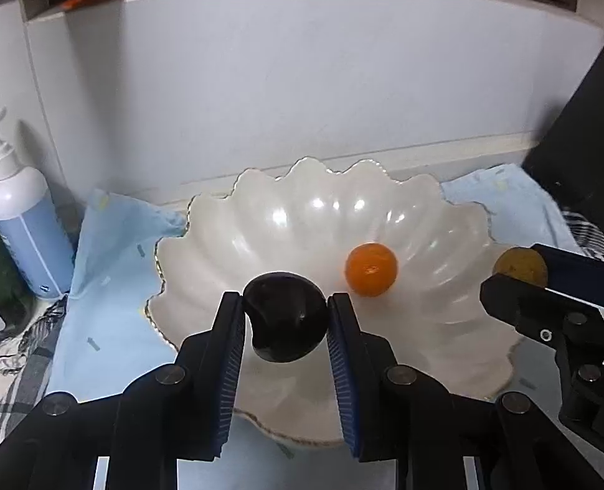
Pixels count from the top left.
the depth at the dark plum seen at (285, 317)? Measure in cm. 11.2 cm
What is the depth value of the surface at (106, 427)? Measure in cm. 6.4 cm
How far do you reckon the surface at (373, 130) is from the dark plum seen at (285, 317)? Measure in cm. 33.2 cm
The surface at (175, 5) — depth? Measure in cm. 25.2 cm
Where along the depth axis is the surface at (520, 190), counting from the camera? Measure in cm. 41.8 cm
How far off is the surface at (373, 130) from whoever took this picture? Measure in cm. 39.8 cm
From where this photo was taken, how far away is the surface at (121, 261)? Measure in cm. 34.5 cm
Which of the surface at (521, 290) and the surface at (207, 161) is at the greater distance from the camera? the surface at (207, 161)
